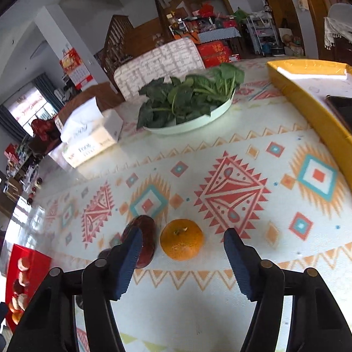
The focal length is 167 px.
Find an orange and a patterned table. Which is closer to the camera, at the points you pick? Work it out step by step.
Orange: at (181, 240), depth: about 11.4 cm
Patterned table: at (239, 151), depth: about 17.6 cm
Comparison: 11.4 < 17.6
Answer: orange
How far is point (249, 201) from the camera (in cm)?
13.9
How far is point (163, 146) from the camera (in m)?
0.237
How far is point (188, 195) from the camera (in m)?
0.169
